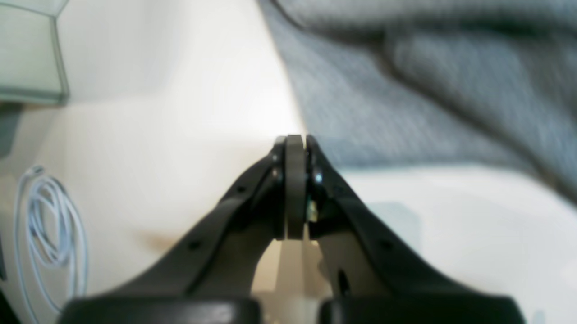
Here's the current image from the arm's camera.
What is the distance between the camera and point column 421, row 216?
~12.1 centimeters

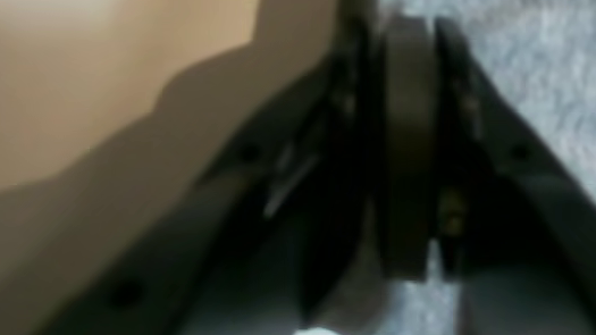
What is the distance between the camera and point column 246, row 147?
~9.0 centimeters

